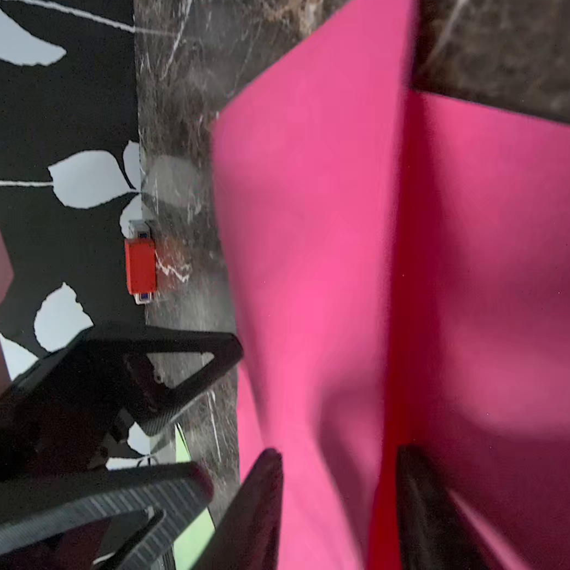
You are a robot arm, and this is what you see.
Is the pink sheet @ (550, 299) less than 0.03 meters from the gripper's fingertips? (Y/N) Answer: N
